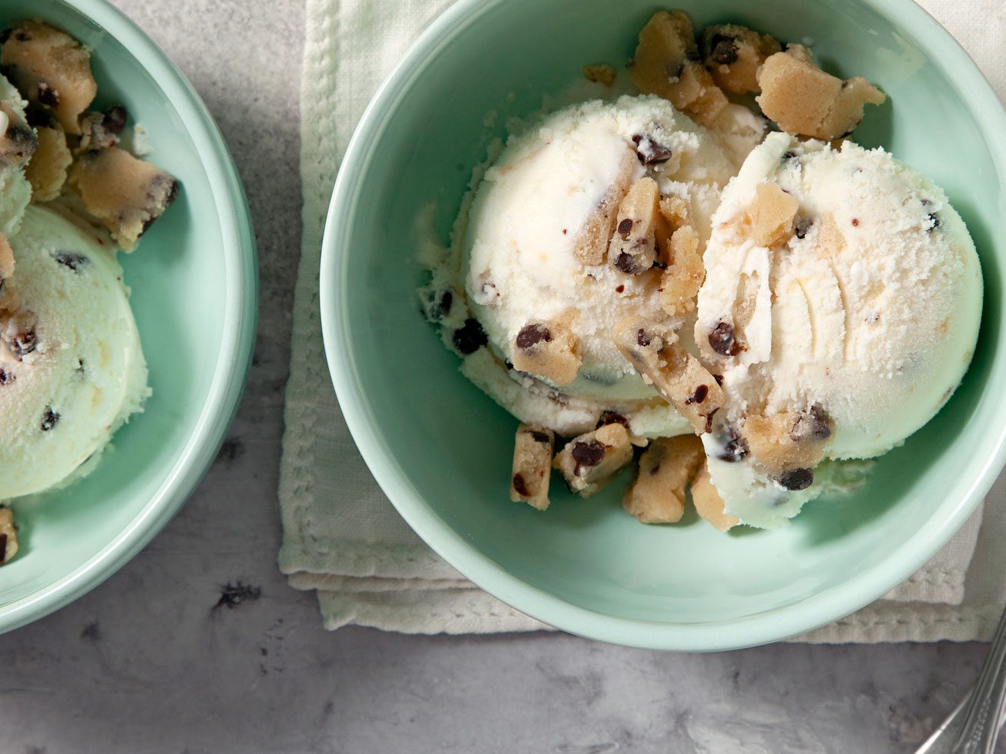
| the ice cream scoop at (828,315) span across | 4.6 centimetres |
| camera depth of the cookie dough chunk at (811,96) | 22.7 centimetres |
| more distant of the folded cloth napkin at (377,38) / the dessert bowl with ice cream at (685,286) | the folded cloth napkin |
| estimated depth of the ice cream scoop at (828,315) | 21.5 centimetres |
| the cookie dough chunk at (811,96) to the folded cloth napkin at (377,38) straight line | 8.9 centimetres |
